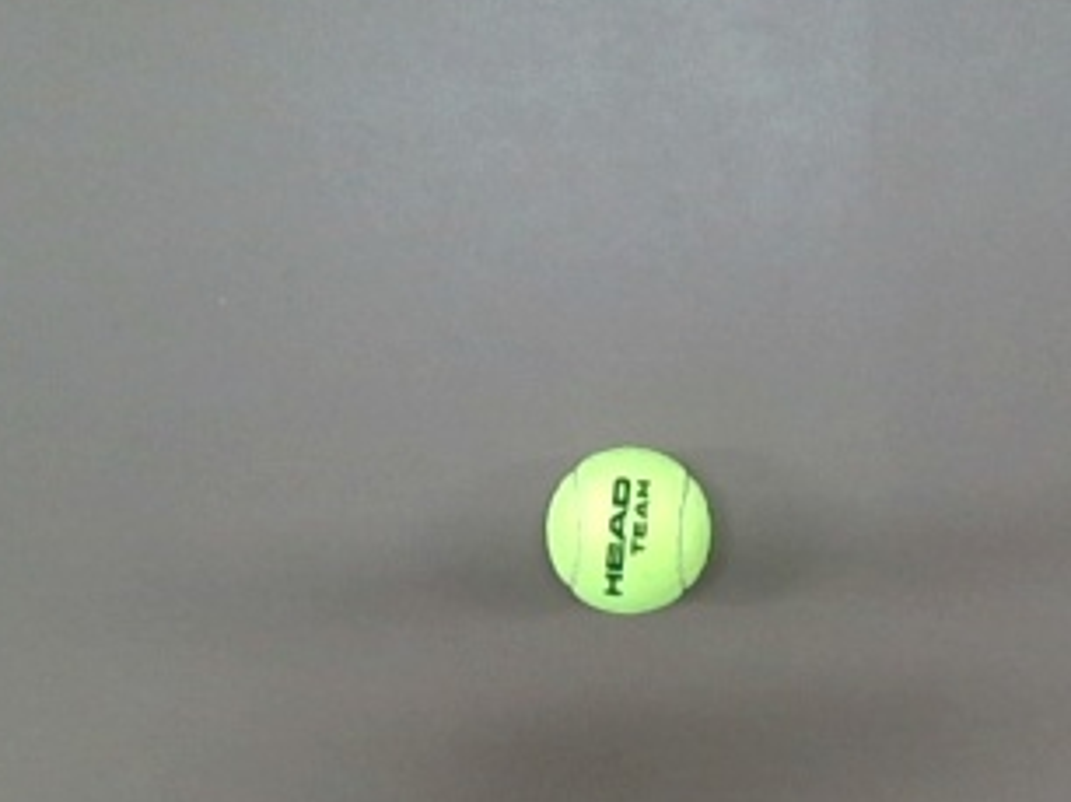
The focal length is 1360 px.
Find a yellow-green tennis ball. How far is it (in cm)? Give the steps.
Pixel: (628, 516)
Edges: (547, 530), (708, 530)
Size in pixels = 708 − 547 = 161 px
Real size ≈ 6.3 cm
Depth = focal length × real size ÷ size in pixels = 1360 × 6.3 ÷ 161 = 53.2 cm
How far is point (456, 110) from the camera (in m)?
0.550
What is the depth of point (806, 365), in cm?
56.9
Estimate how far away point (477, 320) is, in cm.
56.6
